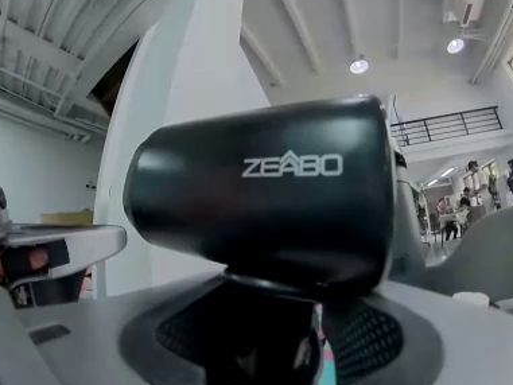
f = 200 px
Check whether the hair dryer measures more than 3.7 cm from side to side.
yes
